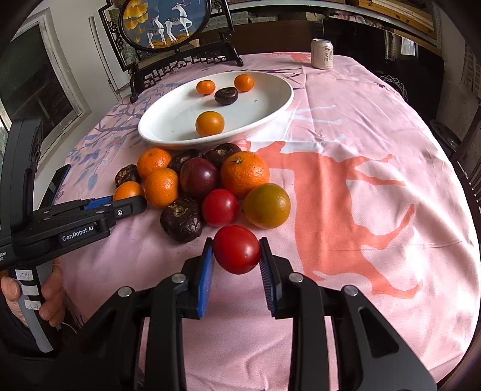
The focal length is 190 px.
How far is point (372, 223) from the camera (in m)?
0.130
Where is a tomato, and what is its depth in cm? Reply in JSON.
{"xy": [236, 247], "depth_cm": 10.3}
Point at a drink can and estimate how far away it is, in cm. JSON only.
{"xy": [321, 48], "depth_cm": 33.2}
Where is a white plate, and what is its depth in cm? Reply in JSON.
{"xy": [167, 124], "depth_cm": 28.5}
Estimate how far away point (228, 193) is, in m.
0.151
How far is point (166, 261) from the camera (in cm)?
14.9
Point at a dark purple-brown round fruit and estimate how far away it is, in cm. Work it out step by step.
Location: (199, 175)
Endpoints: (182, 189), (213, 165)
Size in pixels = √((213 − 182)² + (189 − 165)²) = 39 px
Actual size ≈ 3.6 cm
Distance from the camera = focal length × actual size / size in pixels = 190 × 3.6 / 39 = 17.5 cm
